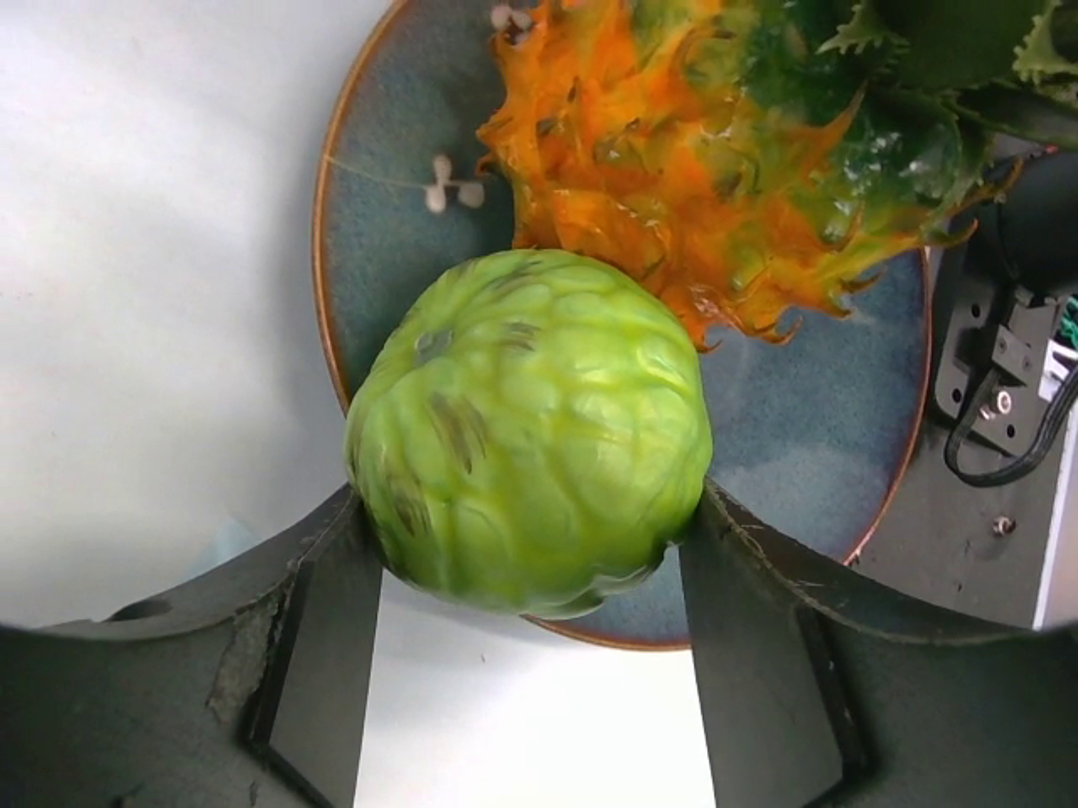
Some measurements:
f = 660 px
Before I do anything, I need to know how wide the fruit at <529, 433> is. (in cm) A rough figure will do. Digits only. 7
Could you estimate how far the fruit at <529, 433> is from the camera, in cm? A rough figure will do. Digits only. 11
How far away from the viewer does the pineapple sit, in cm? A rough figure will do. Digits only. 12
